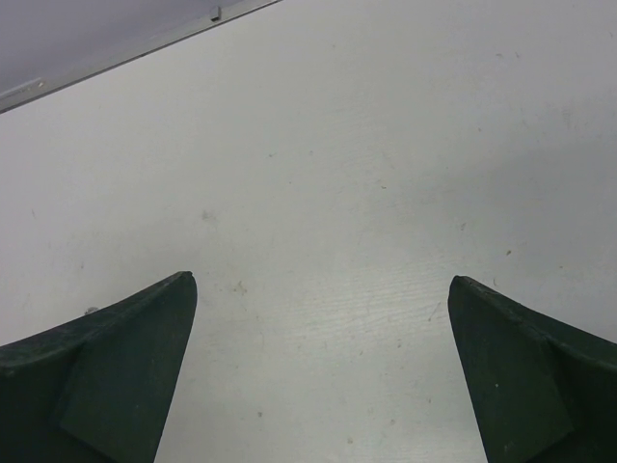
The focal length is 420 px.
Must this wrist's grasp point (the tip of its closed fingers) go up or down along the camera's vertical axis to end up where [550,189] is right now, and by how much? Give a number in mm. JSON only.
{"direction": "up", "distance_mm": 55}

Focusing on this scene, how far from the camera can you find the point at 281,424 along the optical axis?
0.405m

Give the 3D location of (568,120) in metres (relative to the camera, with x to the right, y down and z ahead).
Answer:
(0.236, -0.101, 0.366)

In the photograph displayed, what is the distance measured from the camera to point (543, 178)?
36.3 centimetres

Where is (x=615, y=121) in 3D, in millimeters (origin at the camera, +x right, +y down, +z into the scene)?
(270, -97, 350)

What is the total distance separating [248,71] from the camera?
52.0cm

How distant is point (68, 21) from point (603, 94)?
0.650 m

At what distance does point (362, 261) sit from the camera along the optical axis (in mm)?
410

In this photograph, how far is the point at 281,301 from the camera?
0.434 m

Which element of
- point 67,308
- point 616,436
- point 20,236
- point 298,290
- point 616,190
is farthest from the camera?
point 20,236

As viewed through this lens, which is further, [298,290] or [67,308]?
[67,308]

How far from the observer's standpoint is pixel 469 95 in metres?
0.406

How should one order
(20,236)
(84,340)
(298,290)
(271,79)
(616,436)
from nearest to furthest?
(616,436), (84,340), (298,290), (271,79), (20,236)

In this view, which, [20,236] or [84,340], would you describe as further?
[20,236]

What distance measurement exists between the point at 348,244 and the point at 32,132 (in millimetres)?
542

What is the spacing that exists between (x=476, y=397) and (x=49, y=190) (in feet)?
2.128

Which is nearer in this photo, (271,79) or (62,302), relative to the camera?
(271,79)

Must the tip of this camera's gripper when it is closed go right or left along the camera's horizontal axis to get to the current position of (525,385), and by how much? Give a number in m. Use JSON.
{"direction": "right", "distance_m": 0.044}

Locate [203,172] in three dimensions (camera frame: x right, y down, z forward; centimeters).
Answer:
(-12.5, -7.1, 51.0)

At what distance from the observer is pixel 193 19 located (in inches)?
23.14

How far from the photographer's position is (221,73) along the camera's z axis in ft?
1.760

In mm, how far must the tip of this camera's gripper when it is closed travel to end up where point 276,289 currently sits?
295

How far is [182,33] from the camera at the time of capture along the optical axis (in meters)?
0.589

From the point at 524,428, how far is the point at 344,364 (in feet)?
1.034

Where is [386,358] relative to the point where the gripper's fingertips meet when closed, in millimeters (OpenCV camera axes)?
(67, 99, 232)

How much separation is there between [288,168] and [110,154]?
0.273 m

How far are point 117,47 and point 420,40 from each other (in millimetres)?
447
